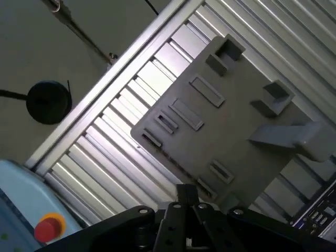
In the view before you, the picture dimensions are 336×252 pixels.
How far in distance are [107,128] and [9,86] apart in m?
1.172

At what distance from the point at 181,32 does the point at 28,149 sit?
3.930 ft

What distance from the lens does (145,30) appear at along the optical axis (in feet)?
1.059

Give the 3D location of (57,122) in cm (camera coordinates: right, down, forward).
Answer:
(-59.9, -3.1, 111.4)

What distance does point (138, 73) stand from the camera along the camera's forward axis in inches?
12.73

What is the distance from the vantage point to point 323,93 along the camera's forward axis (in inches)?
12.83

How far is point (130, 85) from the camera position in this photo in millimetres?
324

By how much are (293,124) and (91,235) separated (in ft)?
1.080

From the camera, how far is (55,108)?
110.6 cm

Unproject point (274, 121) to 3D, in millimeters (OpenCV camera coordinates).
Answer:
(164, -11, 320)

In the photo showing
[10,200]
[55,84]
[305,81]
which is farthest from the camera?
[55,84]

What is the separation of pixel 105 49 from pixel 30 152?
72.0 cm

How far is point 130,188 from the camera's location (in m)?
0.326

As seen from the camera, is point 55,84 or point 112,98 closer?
point 112,98

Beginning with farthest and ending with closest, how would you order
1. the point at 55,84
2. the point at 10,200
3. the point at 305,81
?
the point at 55,84
the point at 305,81
the point at 10,200

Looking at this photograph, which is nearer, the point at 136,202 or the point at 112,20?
the point at 136,202

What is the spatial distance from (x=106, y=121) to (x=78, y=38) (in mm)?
1030

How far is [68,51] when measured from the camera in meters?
1.140

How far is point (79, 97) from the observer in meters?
1.145

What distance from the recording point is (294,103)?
12.70 inches

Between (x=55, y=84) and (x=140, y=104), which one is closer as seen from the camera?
(x=140, y=104)

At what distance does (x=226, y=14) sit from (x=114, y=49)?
3.094 ft

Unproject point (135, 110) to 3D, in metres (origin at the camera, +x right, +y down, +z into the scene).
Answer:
(-0.052, -0.029, 0.325)
